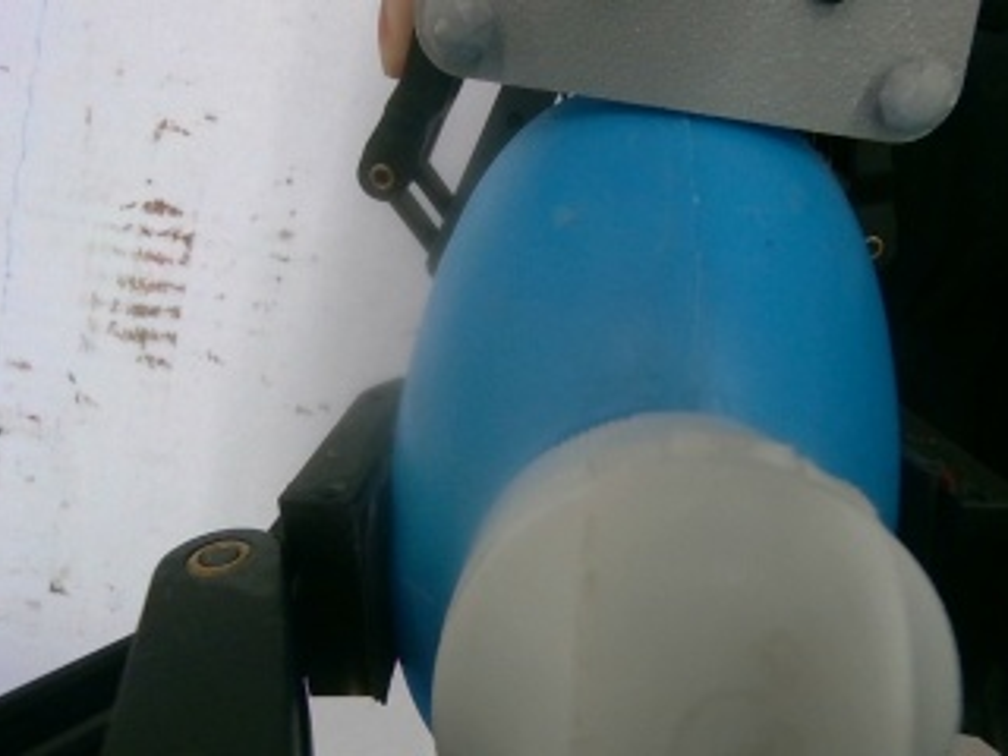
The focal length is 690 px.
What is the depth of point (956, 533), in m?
0.07
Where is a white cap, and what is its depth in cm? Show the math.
Location: (697, 615)
Edge pixels: (461, 585), (927, 585)
Apparent size = 927 - 461 = 466 px
True size ≈ 4.0 cm
Depth = focal length · true size / apparent size = 690 · 4.0 / 466 = 5.9 cm
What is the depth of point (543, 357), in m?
0.07
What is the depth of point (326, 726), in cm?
32.3
